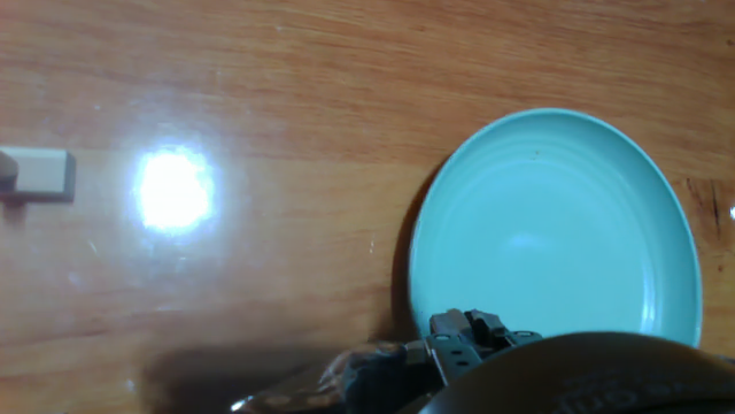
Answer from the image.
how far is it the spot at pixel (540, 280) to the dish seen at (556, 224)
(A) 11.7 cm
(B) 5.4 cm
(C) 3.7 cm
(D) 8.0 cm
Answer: (C)
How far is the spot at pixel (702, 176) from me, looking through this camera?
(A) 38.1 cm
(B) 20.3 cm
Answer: (A)
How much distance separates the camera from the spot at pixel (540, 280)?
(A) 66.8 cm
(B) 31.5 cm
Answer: (B)
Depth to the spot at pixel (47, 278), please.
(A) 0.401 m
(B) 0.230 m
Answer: (B)
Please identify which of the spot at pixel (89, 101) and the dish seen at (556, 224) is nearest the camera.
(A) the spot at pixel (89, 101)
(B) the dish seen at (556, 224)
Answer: (A)
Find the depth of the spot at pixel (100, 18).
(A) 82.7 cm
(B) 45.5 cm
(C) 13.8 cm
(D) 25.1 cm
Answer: (D)
